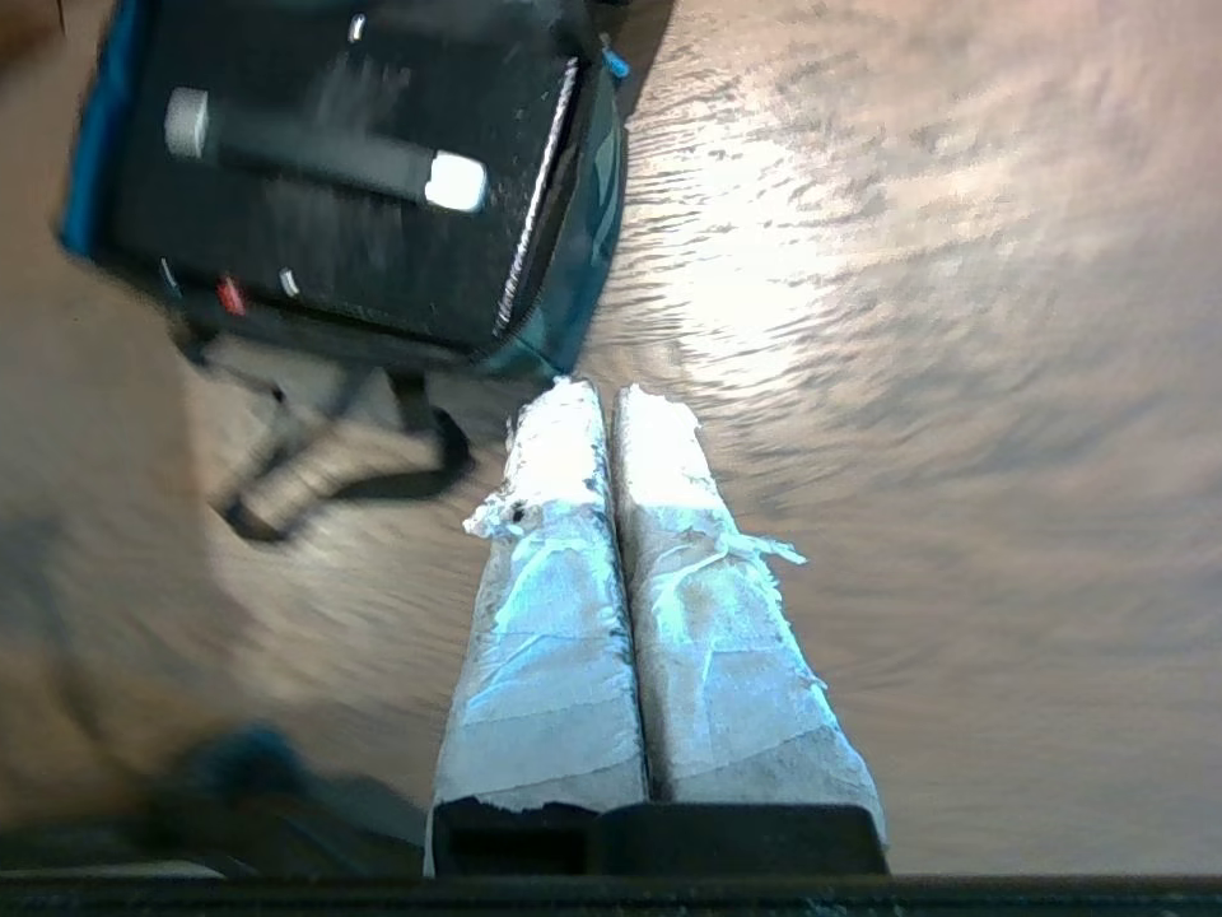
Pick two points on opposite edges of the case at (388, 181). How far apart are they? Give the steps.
True size ~ 32.9 cm
Endpoints: (71, 168), (624, 191)
Apparent size = sqrt((624 - 71)**2 + (191 - 168)**2) = 553 px
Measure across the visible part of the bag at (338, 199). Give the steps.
True size ~ 33.3 cm
Endpoints: (64, 199), (624, 199)
Apparent size = 624 - 64 = 560 px
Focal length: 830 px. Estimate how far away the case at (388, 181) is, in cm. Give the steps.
Depth = focal length * true size / apparent size = 830 * 32.9 / 553 = 49.4 cm
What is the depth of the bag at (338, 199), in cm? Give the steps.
Depth = focal length * true size / apparent size = 830 * 33.3 / 560 = 49.4 cm
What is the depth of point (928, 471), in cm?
54.4
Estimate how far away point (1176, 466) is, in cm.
51.8
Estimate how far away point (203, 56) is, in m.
0.480
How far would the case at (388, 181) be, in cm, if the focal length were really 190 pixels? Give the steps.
Depth = focal length * true size / apparent size = 190 * 32.9 / 553 = 11.3 cm
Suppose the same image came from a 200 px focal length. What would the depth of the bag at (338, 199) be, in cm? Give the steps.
Depth = focal length * true size / apparent size = 200 * 33.3 / 560 = 11.9 cm
